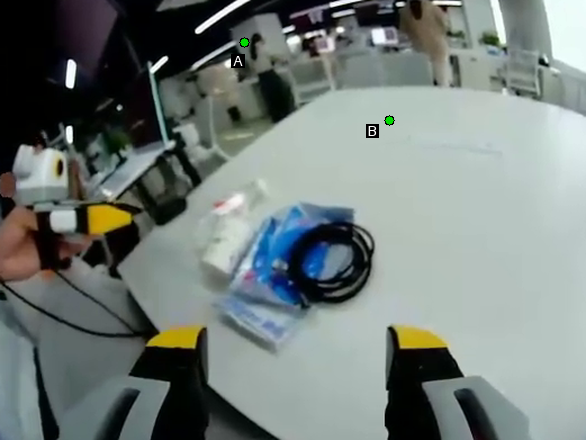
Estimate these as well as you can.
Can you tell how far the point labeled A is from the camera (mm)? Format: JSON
{"result_mm": 3397}
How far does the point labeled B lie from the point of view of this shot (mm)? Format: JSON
{"result_mm": 595}
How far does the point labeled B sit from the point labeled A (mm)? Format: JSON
{"result_mm": 4221}
